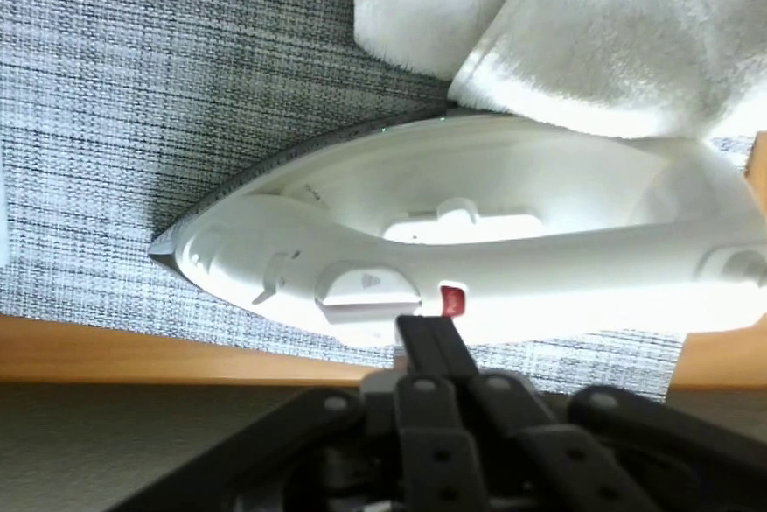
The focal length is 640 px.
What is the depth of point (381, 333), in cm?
20.9
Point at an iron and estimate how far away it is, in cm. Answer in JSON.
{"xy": [578, 263], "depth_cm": 20.9}
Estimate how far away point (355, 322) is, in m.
0.206
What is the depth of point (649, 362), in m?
0.352
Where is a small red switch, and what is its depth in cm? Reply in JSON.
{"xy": [452, 300], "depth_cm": 20.5}
